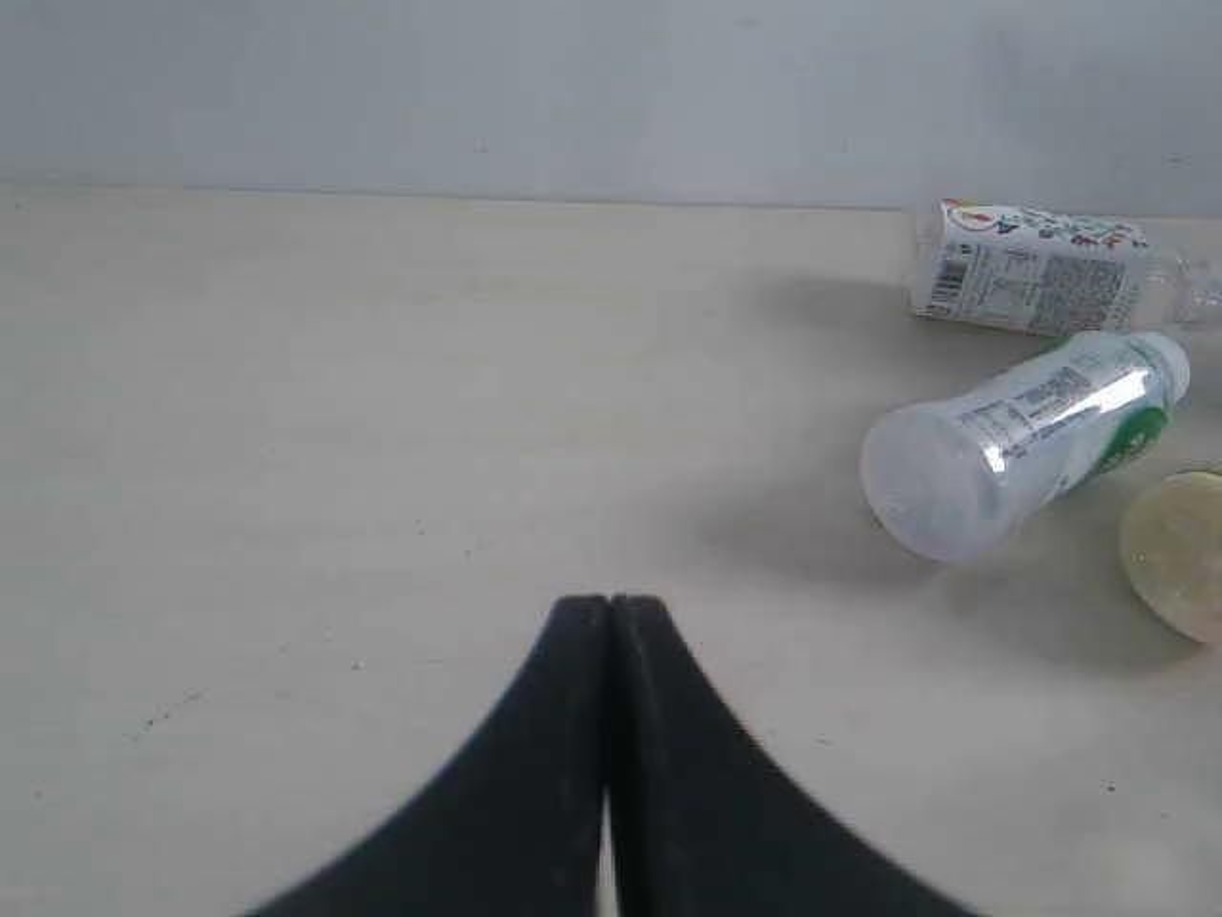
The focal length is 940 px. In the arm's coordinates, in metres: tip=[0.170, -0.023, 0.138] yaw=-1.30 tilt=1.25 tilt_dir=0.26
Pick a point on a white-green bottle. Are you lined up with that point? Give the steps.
White-green bottle: pixel (1012, 436)
Where the gripper would land if lowered vertically: below the image
Gap right in the image ≈ 0.161 m
Gap up in the image ≈ 0.205 m
Image right, in the arm's axes = (cos(yaw), sin(yaw)) = (cos(-1.30), sin(-1.30)) = (0.267, -0.964)
Image up, in the arm's axes = (-sin(yaw), cos(yaw)) = (0.964, 0.267)
Move = gap right × image right + gap up × image up = 0.161 × (0.267, -0.964) + 0.205 × (0.964, 0.267) = (0.241, -0.100) m
New position = tip + move = (0.170, -0.023) + (0.241, -0.100) = (0.411, -0.123) m
Length of the move = √(0.241² + (-0.100)²) = 0.261 m
Lined up (within 0.02 m)? 0.261 ≥ 0.02, so no
